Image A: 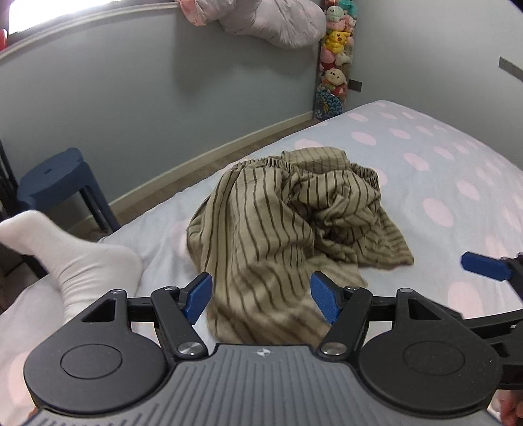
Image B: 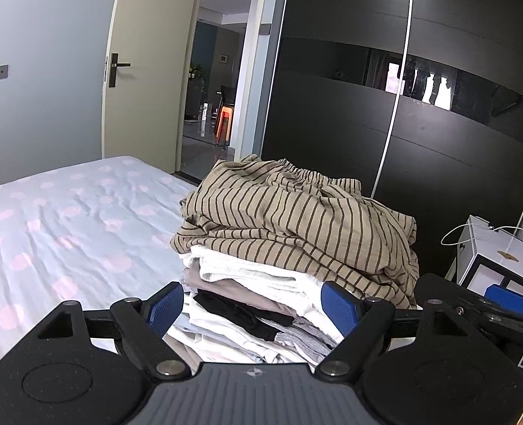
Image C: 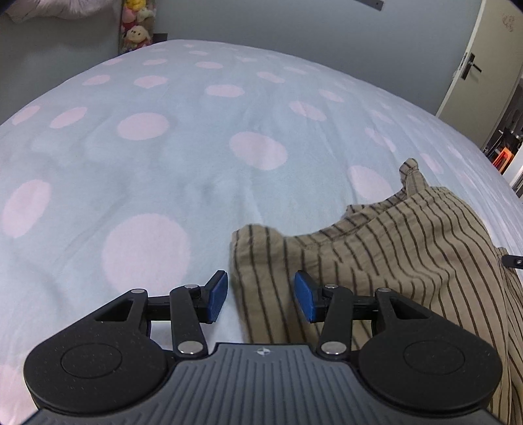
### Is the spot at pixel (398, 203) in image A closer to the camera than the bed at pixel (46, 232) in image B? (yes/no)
yes

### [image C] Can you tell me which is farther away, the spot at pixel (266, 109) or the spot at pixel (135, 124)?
spot at pixel (266, 109)

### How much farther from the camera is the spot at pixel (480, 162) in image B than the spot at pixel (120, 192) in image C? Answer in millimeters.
1009

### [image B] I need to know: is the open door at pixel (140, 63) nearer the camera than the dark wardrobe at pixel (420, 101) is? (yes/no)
no

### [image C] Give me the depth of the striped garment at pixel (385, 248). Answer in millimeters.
193

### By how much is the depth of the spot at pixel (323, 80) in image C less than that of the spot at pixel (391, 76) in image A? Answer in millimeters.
891

